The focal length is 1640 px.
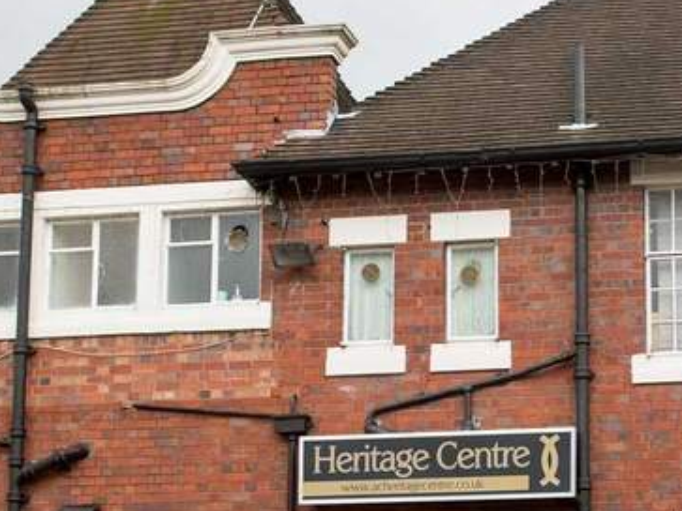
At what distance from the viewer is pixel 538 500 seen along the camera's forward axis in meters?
14.3

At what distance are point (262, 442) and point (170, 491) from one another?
1.00 m

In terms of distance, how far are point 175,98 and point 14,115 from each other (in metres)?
1.70

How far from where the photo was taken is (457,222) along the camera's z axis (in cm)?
1537

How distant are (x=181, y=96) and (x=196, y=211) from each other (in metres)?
1.15

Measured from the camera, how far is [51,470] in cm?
1597

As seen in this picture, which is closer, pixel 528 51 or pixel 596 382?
pixel 596 382

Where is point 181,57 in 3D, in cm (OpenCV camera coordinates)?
(-162, -203, 1759)

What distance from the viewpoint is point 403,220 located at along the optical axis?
15539 mm

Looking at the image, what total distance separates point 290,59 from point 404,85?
125cm

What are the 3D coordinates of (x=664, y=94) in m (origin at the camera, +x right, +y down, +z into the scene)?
(3.08, -1.55, 15.60)

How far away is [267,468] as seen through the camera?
15297mm

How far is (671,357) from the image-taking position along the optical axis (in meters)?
14.4

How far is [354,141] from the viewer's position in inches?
624

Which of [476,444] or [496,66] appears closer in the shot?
[476,444]

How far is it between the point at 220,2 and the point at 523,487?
22.3 ft

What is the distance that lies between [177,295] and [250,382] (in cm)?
123

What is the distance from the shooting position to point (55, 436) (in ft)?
52.8

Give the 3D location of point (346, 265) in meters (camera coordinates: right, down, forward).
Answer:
(0.06, 0.10, 15.66)

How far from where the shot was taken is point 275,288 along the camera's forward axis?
51.7 ft
